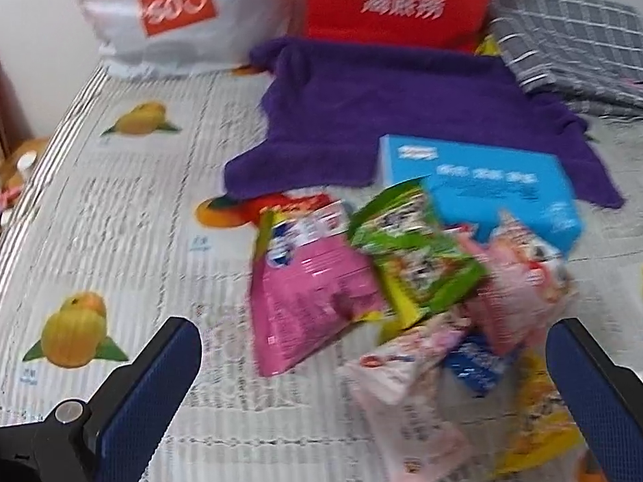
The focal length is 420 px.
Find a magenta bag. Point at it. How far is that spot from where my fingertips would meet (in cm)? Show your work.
Where the fingertips would meet: at (373, 312), depth ≈ 13.1 cm
Magenta bag: at (307, 295), depth ≈ 23.3 cm
Forward = object depth - fingertip depth = 23.3 - 13.1 = 10.2 cm
Right of the fingertips ≈ -3.8 cm
Down from the fingertips ≈ 1.8 cm
Total distance = sqrt(forward^2 + right^2 + down^2) = sqrt(10.2^2 + (-3.8)^2 + 1.8^2) = 11.0 cm
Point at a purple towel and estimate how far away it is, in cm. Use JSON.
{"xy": [382, 111], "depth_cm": 44.6}
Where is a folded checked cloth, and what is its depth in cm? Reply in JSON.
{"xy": [579, 56], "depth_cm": 52.8}
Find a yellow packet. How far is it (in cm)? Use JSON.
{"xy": [531, 425], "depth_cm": 20.7}
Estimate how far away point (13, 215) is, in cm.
28.5
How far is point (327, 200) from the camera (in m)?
0.33
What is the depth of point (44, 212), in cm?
29.3
